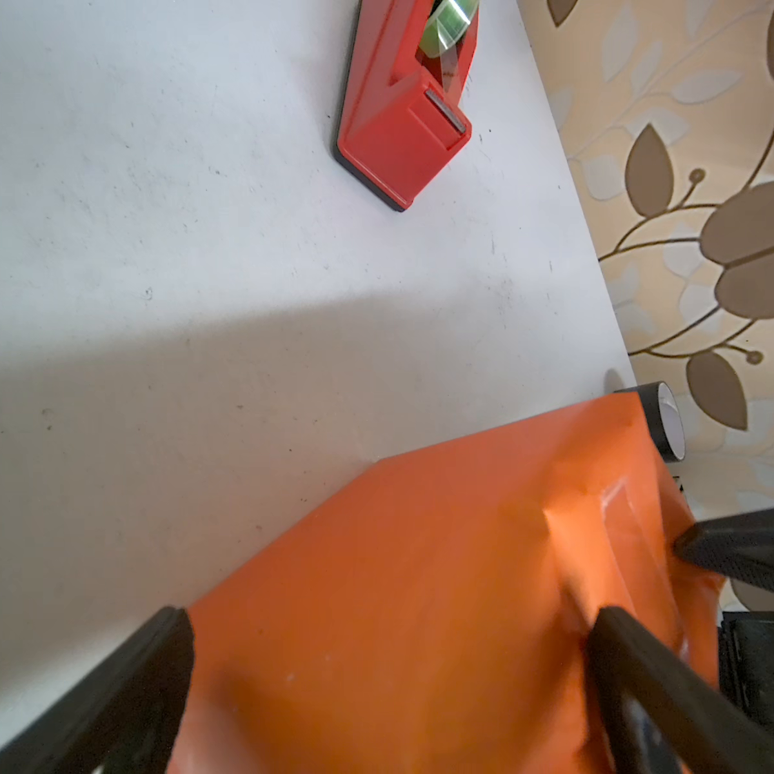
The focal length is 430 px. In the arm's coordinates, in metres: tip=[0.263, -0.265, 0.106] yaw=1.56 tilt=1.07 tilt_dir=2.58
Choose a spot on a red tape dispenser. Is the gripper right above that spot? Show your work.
Red tape dispenser: pixel (404, 113)
Spot straight below the gripper: (389, 636)
Error right in the image ≈ 0.048 m
Error up in the image ≈ 0.228 m
Image right, in the arm's axes = (cos(yaw), sin(yaw)) = (cos(1.56), sin(1.56)) = (0.011, 1.000)
Image up, in the arm's axes = (-sin(yaw), cos(yaw)) = (-1.000, 0.011)
Move = error right × image right + error up × image up = 0.048 × (0.011, 1.000) + 0.228 × (-1.000, 0.011) = (-0.227, 0.051) m
Goal = tip + move = (0.263, -0.265) + (-0.227, 0.051) = (0.036, -0.214) m
Distance to move = √((-0.227)² + 0.051²) = 0.233 m
Lined up (within 0.02 m)? 0.233 ≥ 0.02, so no
